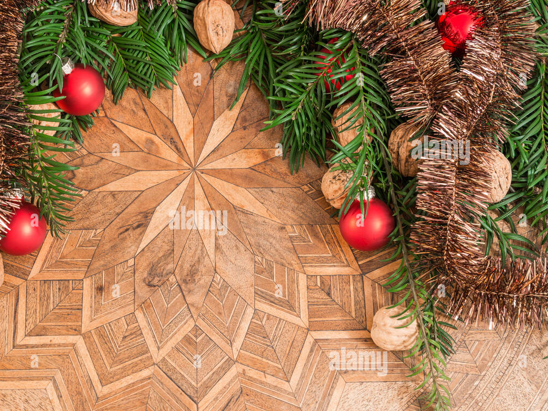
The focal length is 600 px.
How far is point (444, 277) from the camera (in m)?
0.402
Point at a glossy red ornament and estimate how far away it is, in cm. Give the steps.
Position in the image: (367, 225)
Endpoints: (345, 241), (390, 209)
Apparent span = √((390 - 345)² + (241 - 209)²) = 55 px
Actual span ≈ 4.0 cm
Distance from the camera = focal length × actual span / apparent span = 600 × 4.0 / 55 = 43.6 cm
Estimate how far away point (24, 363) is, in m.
0.443
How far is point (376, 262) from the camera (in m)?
0.461
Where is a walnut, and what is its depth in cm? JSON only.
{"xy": [214, 24], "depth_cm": 44.9}
